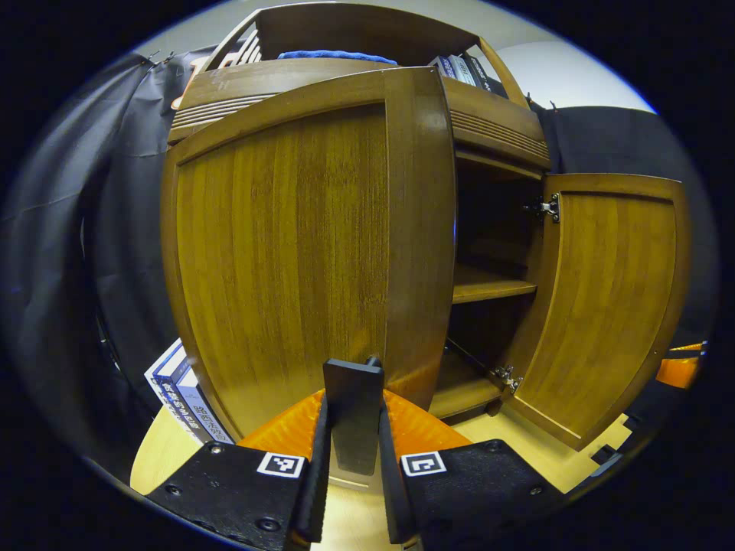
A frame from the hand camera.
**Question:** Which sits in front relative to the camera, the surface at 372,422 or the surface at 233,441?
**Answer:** The surface at 372,422.

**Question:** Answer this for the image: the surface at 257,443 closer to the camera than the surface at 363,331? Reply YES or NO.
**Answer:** YES.

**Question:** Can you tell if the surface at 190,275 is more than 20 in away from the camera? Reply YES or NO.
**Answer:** NO.

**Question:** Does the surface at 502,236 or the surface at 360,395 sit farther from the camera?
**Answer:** The surface at 502,236.

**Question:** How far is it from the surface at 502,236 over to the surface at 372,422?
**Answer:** 18 in.

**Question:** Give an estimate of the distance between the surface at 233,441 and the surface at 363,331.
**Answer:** 16 in.

